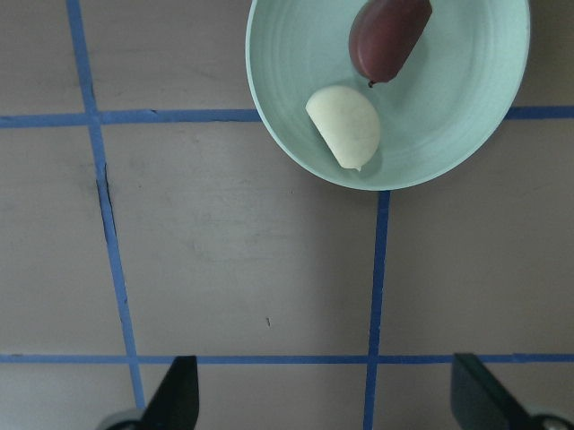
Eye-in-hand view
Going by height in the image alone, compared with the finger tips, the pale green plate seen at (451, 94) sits higher.
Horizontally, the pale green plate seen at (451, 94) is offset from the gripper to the right.
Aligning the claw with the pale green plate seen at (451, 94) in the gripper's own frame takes 11.3 centimetres to the right and 13.4 centimetres up.
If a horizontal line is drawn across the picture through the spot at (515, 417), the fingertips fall above it.
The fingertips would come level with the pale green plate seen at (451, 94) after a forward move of 17.4 centimetres.
